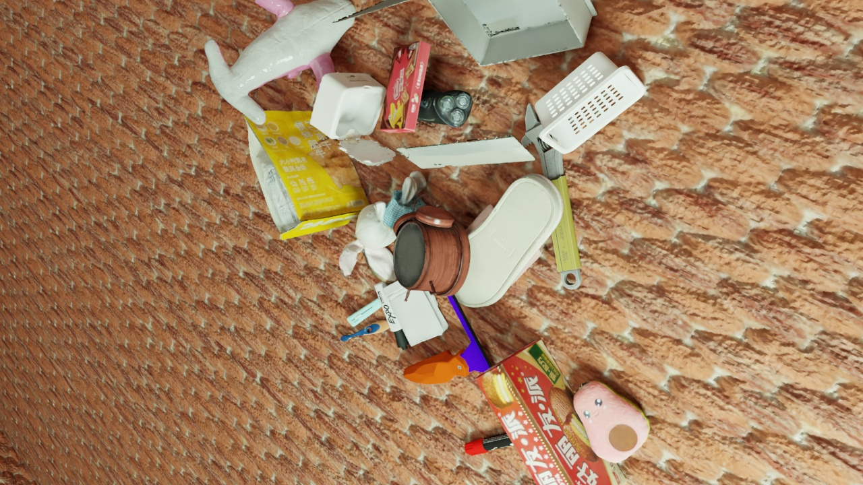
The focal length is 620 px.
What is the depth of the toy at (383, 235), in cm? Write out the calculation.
Edge pixels: (417, 171), (376, 276)
True size across the line of sight ≈ 18.7 cm
Apparent size = sqrt((417 - 376)^2 + (276 - 171)^2) = 113 px
Depth = focal length * true size / apparent size = 620 * 18.7 / 113 = 102.6 cm
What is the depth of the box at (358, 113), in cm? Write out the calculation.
Edge pixels: (362, 73), (362, 163)
True size across the line of sight ≈ 14.7 cm
Apparent size = 163 - 73 = 90 px
Depth = focal length * true size / apparent size = 620 * 14.7 / 90 = 101.3 cm
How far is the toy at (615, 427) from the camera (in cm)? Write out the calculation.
Edge pixels: (578, 388), (636, 451)
True size across the line of sight ≈ 11.8 cm
Apparent size = sqrt((636 - 578)^2 + (451 - 388)^2) = 86 px
Depth = focal length * true size / apparent size = 620 * 11.8 / 86 = 85.1 cm
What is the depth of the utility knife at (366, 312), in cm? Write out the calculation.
Edge pixels: (348, 323), (381, 301)
True size across the line of sight ≈ 7.1 cm
Apparent size = sqrt((381 - 348)^2 + (323 - 301)^2) = 40 px
Depth = focal length * true size / apparent size = 620 * 7.1 / 40 = 110.0 cm
